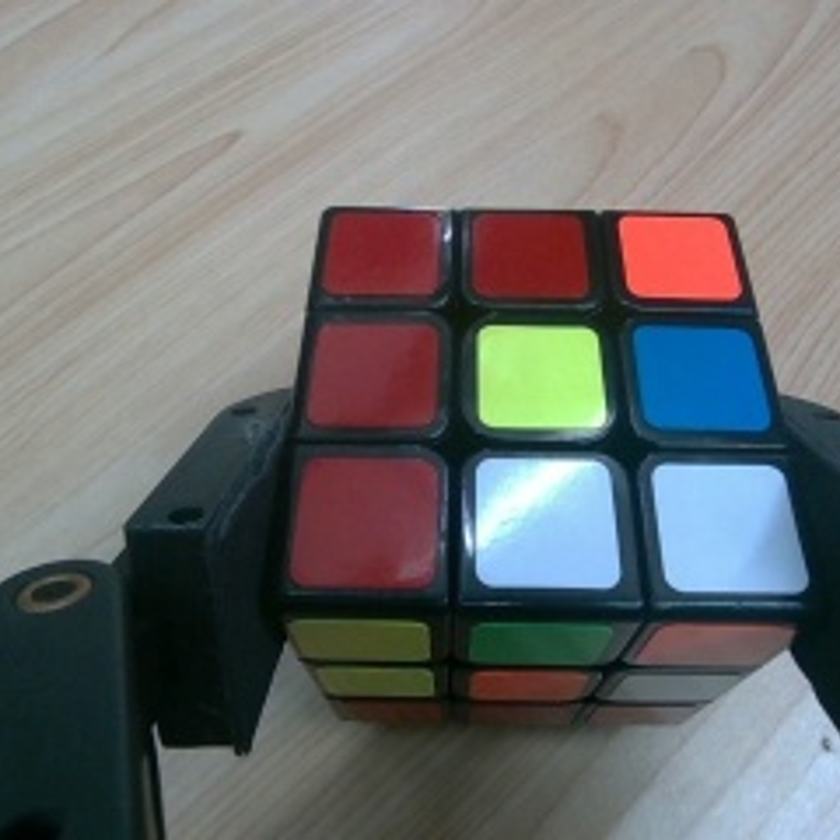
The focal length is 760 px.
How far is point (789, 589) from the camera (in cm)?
7.8
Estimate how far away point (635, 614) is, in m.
0.076
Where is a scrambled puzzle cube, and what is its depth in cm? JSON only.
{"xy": [544, 575], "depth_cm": 7.7}
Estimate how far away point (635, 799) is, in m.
0.126
